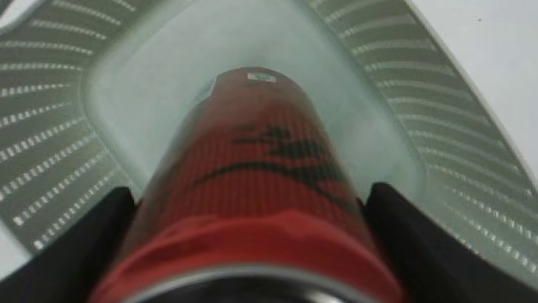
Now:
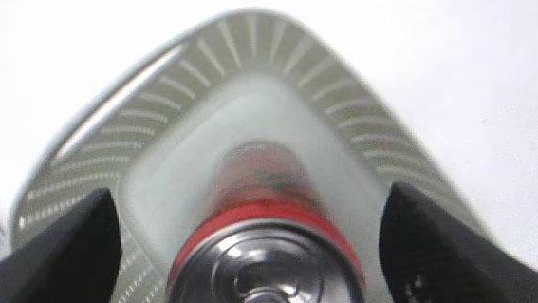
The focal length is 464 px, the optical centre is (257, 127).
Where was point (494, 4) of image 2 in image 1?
out of view
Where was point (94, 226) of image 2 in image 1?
on the gripper
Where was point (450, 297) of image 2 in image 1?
on the gripper
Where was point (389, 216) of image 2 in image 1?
on the gripper
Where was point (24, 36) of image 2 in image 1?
out of view
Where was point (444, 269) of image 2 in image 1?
on the gripper
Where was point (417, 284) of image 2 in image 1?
on the gripper
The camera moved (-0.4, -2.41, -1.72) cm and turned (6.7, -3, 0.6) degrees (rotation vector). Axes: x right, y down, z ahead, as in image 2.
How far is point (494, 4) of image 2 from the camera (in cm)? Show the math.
In image 1: out of view, so can't triangulate
Depth by eye: about 24.6 cm
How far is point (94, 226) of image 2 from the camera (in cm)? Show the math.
In image 1: it moves with the camera, so can't triangulate
Depth by eye: about 10.3 cm
